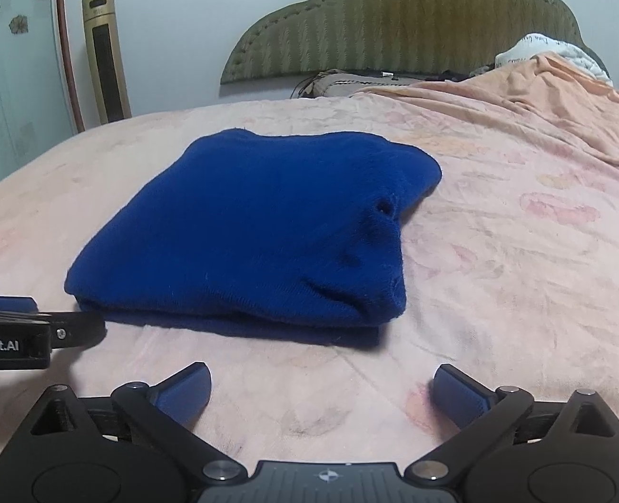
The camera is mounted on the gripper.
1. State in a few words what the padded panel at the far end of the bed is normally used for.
Leaning against in bed
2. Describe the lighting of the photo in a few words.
Fairly dim indoor lighting
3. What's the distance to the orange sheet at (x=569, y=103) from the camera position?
19.7 inches
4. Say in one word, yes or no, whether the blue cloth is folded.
Yes
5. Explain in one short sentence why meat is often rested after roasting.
Resting lets the juices settle back through the meat so it stays moist.
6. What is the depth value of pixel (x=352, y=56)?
53.7 inches
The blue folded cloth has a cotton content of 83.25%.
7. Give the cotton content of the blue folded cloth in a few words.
83.25%
